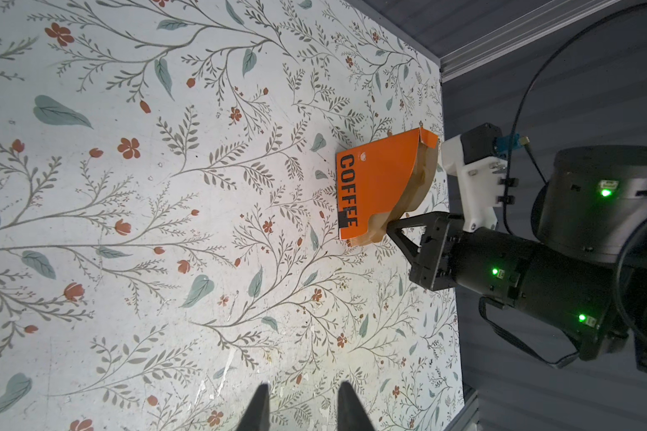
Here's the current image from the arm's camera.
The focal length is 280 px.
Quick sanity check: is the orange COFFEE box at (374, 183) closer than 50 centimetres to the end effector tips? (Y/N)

Y

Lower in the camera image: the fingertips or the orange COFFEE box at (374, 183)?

the fingertips

